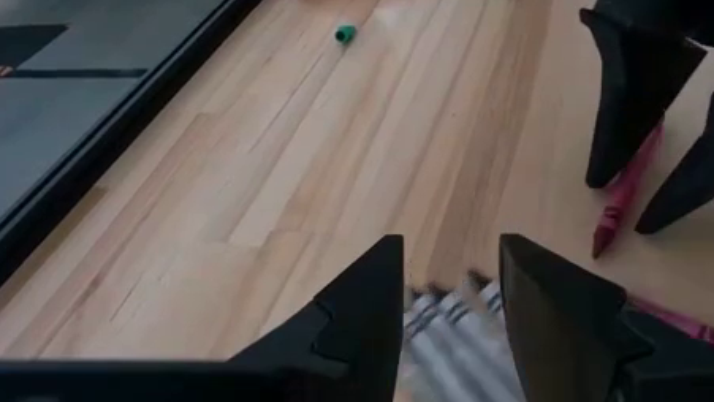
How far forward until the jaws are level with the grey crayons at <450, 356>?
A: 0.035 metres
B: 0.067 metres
B: 0.067 metres
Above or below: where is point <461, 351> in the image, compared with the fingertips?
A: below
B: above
A: below
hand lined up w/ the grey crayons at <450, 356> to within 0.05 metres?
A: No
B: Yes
A: No
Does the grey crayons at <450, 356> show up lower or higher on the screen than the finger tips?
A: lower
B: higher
A: lower
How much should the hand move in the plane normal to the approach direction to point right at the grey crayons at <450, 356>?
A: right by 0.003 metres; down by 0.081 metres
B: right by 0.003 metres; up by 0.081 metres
A: right by 0.003 metres; down by 0.081 metres
